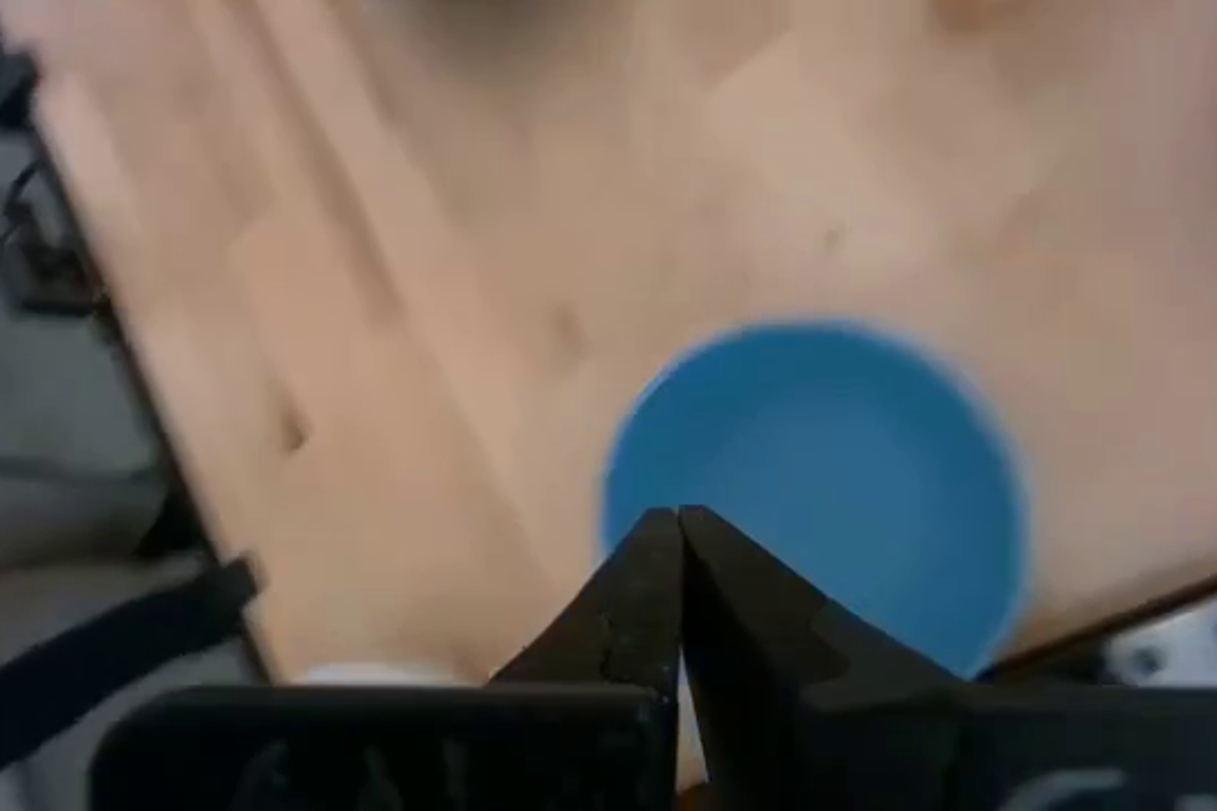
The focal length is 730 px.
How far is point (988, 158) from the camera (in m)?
0.297
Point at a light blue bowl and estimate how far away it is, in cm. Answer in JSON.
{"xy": [805, 429], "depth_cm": 31.0}
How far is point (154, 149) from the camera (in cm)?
45.2
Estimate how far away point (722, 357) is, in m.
0.270
